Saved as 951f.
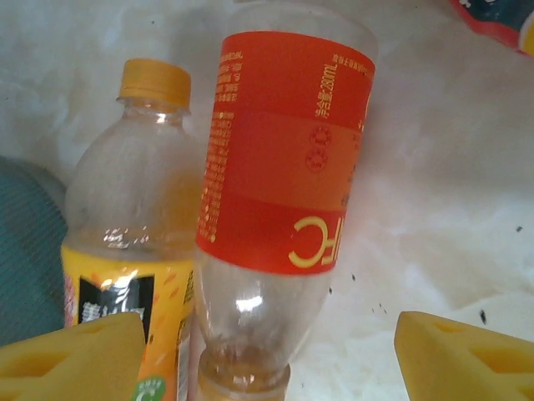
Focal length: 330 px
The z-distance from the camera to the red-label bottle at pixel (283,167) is 10.3cm.
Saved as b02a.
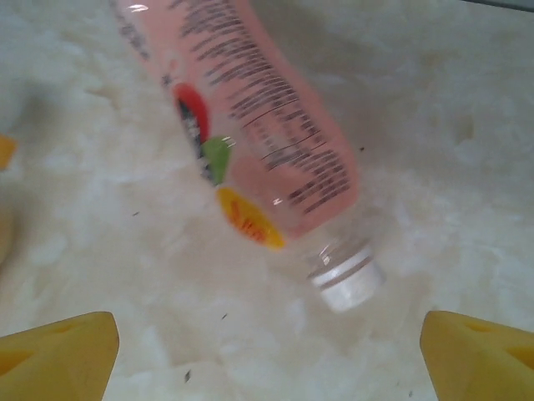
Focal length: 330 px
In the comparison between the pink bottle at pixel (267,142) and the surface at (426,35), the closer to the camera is the pink bottle at pixel (267,142).
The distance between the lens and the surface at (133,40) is 16.7cm.
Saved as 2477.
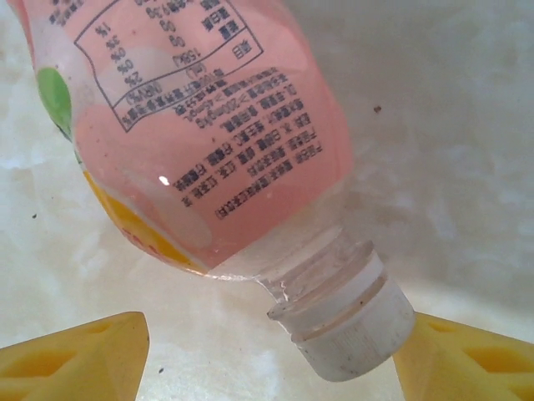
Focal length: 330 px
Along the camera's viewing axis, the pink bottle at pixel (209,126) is 6.0cm out.
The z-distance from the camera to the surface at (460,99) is 11.2cm.
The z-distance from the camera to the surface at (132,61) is 6.1cm.
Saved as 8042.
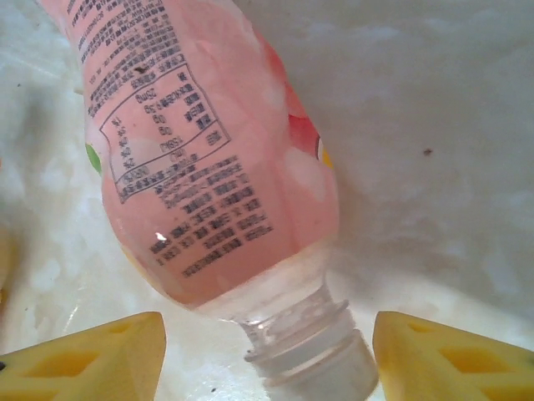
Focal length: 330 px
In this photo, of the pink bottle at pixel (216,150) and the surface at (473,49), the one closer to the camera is the pink bottle at pixel (216,150).
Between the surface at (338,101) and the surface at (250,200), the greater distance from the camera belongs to the surface at (338,101).
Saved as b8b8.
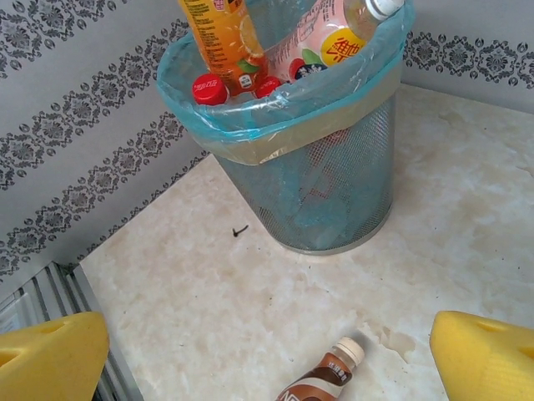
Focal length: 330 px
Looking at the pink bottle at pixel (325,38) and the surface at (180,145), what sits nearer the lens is the pink bottle at pixel (325,38).
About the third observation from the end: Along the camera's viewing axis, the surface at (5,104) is 13.9cm out.
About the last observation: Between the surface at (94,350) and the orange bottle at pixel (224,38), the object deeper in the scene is the orange bottle at pixel (224,38).
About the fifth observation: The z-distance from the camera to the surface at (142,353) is 47.2cm.
